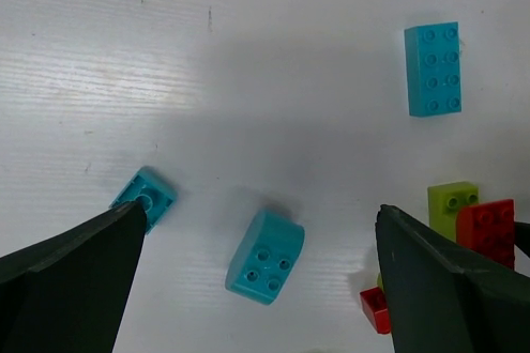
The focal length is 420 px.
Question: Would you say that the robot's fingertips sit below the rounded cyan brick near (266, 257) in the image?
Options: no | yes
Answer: no

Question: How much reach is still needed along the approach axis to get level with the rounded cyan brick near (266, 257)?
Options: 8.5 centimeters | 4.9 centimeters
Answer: 4.9 centimeters

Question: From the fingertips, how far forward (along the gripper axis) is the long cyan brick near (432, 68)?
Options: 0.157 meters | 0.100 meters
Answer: 0.157 meters

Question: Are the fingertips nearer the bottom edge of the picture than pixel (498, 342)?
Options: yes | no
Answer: no

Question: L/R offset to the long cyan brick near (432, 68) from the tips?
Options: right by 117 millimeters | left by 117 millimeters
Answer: right by 117 millimeters

